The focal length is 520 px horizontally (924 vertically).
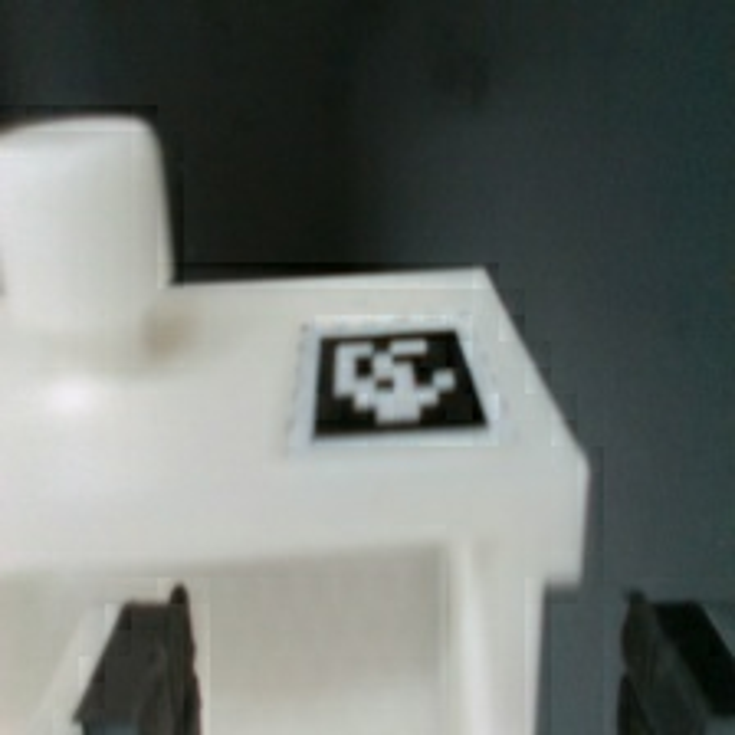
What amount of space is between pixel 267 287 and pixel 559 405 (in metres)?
0.097

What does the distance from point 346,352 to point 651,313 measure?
110 mm

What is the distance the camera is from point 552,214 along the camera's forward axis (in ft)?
0.452

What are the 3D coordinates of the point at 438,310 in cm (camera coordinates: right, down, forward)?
(1.0, -0.5, 8.0)

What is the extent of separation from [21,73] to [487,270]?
0.392 feet

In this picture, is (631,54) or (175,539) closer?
(175,539)

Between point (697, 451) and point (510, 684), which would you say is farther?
point (697, 451)

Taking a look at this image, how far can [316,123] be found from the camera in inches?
5.11

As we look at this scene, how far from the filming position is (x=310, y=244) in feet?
0.450

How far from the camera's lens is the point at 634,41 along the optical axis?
0.128 metres

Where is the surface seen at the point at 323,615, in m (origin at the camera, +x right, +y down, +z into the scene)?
(-0.010, 0.028, 0.101)

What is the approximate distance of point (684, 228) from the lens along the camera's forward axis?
14.0 cm

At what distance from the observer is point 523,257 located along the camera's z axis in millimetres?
140

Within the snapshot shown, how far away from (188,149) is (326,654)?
7.8 centimetres

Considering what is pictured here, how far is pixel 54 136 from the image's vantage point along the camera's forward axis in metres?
0.061

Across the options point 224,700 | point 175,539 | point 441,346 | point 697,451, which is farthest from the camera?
point 697,451

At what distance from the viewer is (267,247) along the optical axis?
5.39 inches

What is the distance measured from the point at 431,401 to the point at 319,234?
80 millimetres

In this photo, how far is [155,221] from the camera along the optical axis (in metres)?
0.065

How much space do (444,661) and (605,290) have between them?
7.8 centimetres

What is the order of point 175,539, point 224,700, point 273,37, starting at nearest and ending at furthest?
point 175,539 < point 224,700 < point 273,37

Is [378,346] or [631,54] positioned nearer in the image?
[378,346]

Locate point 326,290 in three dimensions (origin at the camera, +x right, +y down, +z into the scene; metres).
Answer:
(-0.008, -0.007, 0.086)
